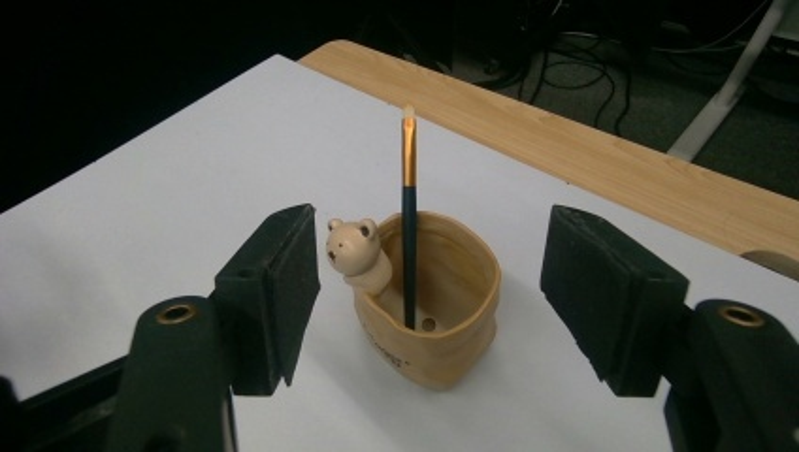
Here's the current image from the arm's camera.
How far away from the viewer does the pencil seen at (409, 117) sit? A rough figure will do. Say it as you would aloud.
=> twenty-one centimetres
4 centimetres wide hole, the small bear seen at (358, 260) pass or not
=> yes
